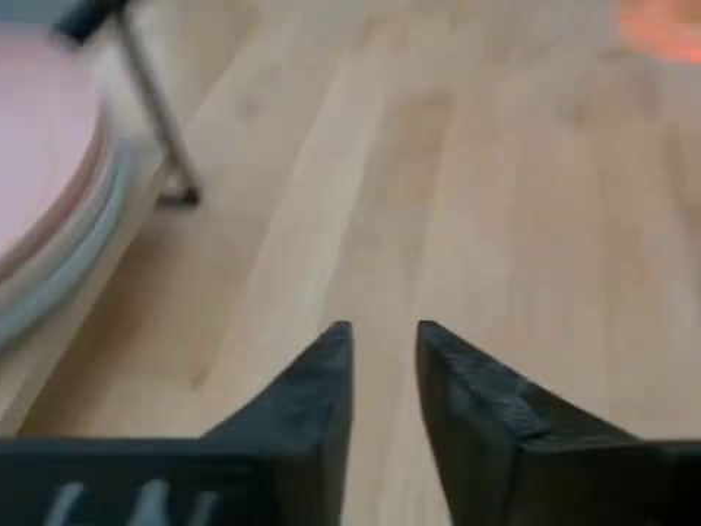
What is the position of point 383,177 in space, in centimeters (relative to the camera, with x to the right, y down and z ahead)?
(2.0, -5.3, 29.5)

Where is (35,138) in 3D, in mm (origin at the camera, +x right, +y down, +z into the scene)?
(-138, -55, 204)

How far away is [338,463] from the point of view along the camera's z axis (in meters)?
0.075

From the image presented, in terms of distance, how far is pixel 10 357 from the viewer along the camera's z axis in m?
0.189

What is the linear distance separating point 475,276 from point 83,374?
0.204 m

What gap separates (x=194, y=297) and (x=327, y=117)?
0.161 metres

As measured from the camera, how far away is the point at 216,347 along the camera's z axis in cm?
23.5

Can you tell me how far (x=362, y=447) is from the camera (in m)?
0.201

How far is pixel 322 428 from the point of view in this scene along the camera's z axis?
61 mm

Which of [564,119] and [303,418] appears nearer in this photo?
[303,418]

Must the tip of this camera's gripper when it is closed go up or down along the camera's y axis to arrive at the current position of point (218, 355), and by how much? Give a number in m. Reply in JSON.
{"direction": "down", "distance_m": 0.026}

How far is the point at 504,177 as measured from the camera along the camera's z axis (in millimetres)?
287

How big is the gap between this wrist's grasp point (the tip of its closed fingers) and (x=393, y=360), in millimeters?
117

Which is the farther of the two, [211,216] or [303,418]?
[211,216]

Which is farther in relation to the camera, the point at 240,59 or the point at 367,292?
the point at 240,59

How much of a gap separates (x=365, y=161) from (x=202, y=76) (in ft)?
0.556

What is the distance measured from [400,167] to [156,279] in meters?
0.160

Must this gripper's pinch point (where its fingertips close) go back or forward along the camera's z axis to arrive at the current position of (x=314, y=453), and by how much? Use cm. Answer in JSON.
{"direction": "back", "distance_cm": 5.4}

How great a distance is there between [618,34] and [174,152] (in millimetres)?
341

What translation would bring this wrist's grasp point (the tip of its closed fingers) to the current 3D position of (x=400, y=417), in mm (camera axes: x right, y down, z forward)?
(14, 48, 98)

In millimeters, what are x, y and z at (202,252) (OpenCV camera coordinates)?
(-86, -6, 272)

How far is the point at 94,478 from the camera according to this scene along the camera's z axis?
35 millimetres

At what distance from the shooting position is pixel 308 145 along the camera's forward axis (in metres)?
0.318

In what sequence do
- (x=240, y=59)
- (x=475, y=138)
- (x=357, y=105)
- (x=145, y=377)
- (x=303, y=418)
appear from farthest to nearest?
(x=240, y=59), (x=357, y=105), (x=475, y=138), (x=145, y=377), (x=303, y=418)

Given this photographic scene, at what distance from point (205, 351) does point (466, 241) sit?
0.149 meters

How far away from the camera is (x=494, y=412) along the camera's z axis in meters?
0.065

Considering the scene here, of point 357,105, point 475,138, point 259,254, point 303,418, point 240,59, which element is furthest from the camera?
point 240,59
